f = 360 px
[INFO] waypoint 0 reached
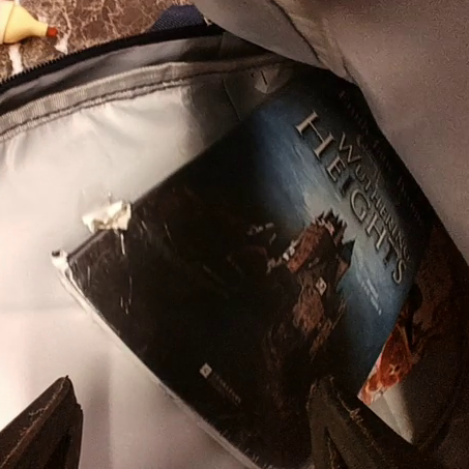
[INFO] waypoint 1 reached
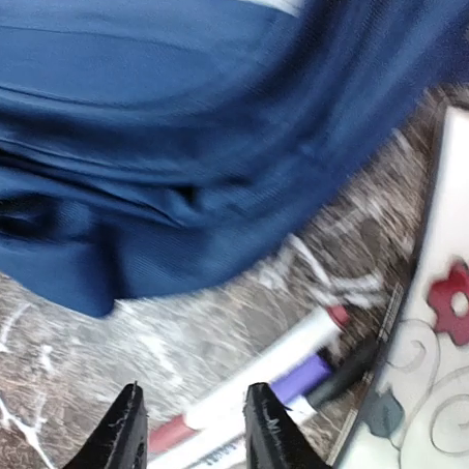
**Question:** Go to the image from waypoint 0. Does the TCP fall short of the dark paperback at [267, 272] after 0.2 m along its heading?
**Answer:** No.

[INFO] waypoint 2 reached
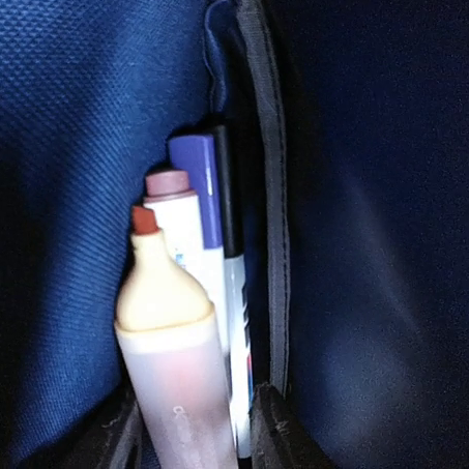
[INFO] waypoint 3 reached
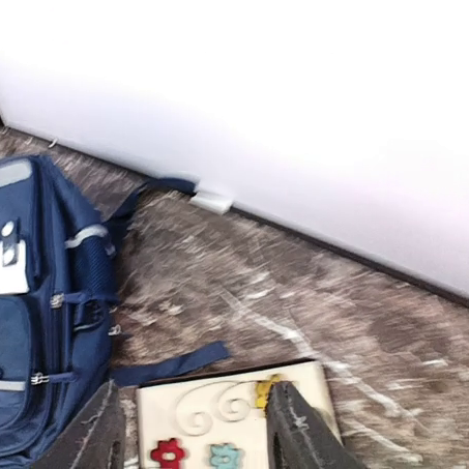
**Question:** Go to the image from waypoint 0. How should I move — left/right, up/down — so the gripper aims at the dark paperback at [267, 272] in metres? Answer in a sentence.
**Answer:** Before approaching the dark paperback at [267, 272], the arm must first move 0.031 m to the right and 0.001 m up.

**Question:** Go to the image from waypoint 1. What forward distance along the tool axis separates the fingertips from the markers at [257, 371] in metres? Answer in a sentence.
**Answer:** Ignoring sideways offset, the markers at [257, 371] are ahead of the fingertips along the gripper's axis by 0.045 m.

